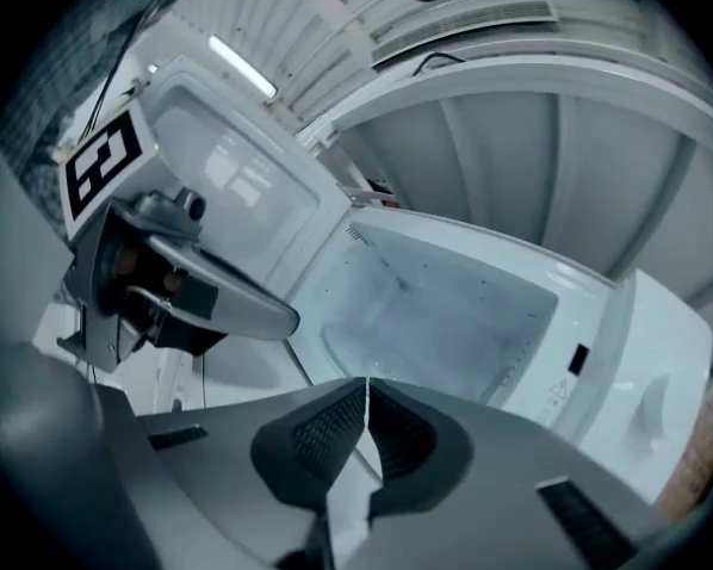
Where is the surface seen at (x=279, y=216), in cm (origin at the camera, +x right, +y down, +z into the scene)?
(-10.7, -9.5, 23.2)

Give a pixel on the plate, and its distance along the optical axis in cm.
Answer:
(394, 344), 41.0 cm

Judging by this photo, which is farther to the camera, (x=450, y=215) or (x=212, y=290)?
(x=450, y=215)

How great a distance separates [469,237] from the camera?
0.16 meters

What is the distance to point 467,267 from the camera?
163 mm

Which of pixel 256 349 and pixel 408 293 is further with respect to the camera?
pixel 408 293

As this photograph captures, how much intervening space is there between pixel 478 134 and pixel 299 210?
27.5cm

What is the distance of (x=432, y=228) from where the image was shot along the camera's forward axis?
0.614ft

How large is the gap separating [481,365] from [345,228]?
0.35 meters

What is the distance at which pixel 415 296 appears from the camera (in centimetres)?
42.1

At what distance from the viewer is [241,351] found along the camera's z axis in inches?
7.25

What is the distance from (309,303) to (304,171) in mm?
203

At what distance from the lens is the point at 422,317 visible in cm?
39.5

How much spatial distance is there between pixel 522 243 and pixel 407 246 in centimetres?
13.5

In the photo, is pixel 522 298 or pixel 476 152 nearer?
pixel 522 298

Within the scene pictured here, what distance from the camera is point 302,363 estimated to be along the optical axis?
0.22 meters

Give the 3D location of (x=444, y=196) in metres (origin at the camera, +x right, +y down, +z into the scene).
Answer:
(0.184, -0.190, 0.337)

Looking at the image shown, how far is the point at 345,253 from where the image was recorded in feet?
0.99
